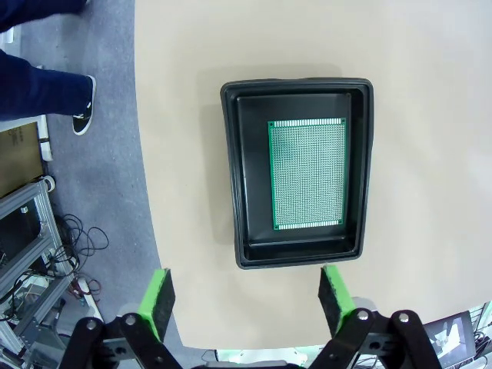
**Determine whether the BCB is narrower than 0.03 meters. (yes/no)**
no

**Camera-to-tray range (metres)? Reply in plain English.**
Approximately 0.249 meters.

**What distance separates the BCB from the camera (metres)? Reply in plain English.**
About 0.281 meters from the camera.

**How far from the BCB located at [307, 173] is the tray located at [231, 170] (metres)? Reply in plain English.**
Best guess: 0.084 meters.

